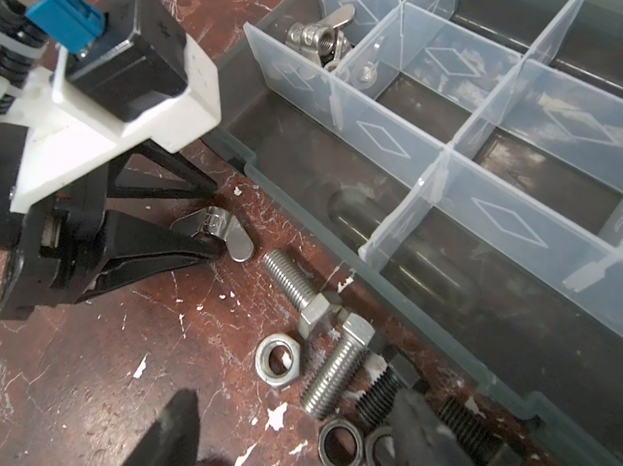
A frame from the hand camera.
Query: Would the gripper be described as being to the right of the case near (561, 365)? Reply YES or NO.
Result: NO.
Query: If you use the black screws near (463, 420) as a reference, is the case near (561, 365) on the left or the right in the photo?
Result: right
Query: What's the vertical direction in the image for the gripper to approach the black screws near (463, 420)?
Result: down
